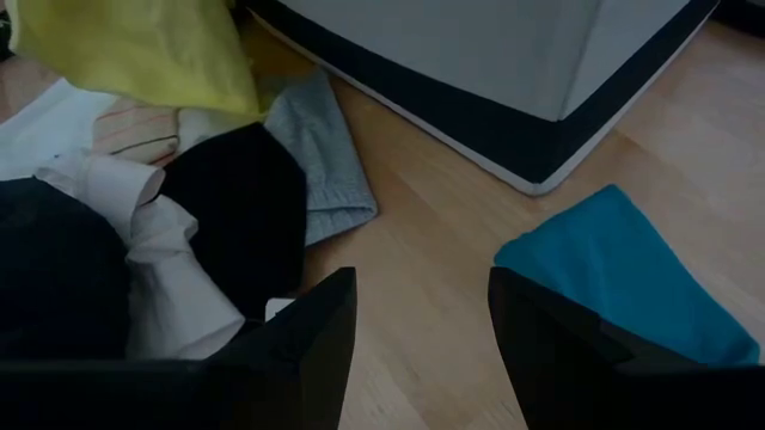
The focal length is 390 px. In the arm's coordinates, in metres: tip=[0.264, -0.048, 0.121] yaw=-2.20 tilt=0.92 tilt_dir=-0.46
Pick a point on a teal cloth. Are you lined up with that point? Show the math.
Teal cloth: pixel (622, 275)
Going straight down, the gripper lands at: (453, 363)
Gap right in the picture ~ 0.090 m
Gap up in the picture ~ 0.036 m
Picture right, in the arm's axes = (cos(yaw), sin(yaw)) = (cos(-2.20), sin(-2.20)) = (-0.589, -0.808)
Picture up, in the arm's axes = (-sin(yaw), cos(yaw)) = (0.808, -0.589)
Move = gap right * picture right + gap up * picture up = 0.090 * (-0.589, -0.808) + 0.036 * (0.808, -0.589) = (-0.024, -0.094) m
New position = tip + move = (0.264, -0.048) + (-0.024, -0.094) = (0.240, -0.142) m
Distance to move = sqrt((-0.024)**2 + (-0.094)**2) = 0.097 m
Lined up (within 0.02 m)? 0.097 >= 0.02, so no
